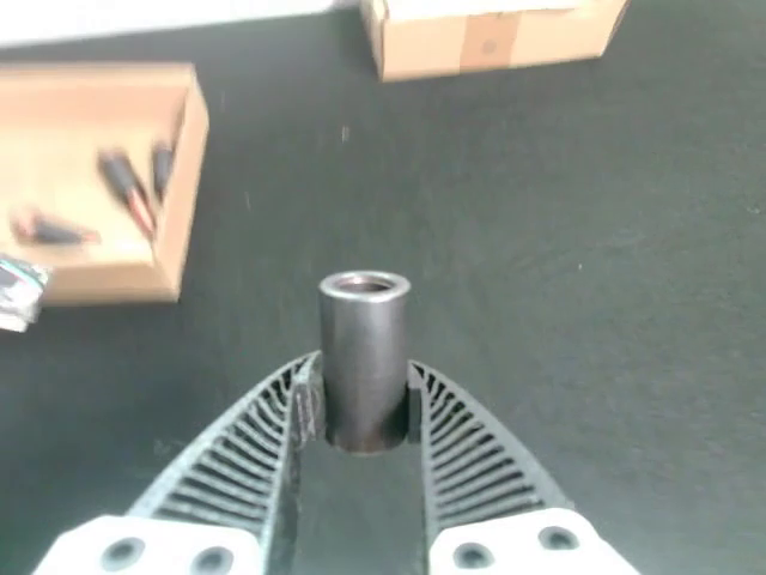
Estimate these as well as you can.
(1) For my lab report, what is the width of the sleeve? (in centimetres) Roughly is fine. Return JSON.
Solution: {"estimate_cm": 2}
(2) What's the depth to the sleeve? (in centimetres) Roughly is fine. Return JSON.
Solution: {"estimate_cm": 11}
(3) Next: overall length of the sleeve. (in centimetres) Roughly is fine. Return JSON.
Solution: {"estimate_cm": 4}
